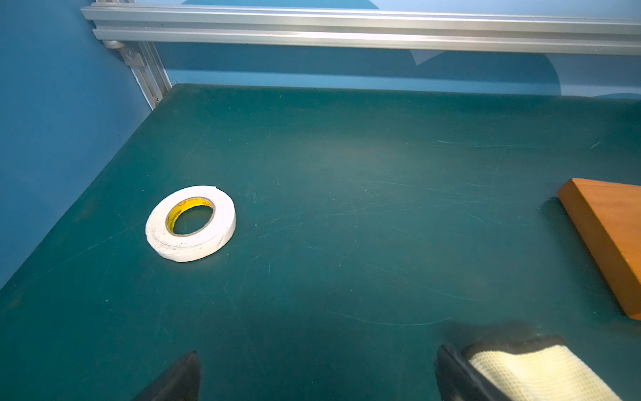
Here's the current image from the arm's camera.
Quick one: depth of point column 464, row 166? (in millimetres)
274 millimetres.
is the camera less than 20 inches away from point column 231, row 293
Yes.
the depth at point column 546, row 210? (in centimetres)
23.5 centimetres.
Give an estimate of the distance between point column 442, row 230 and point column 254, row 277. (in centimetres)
16.9 centimetres.
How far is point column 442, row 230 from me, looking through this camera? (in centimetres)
21.5 centimetres.
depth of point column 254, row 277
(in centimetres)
18.1 centimetres.
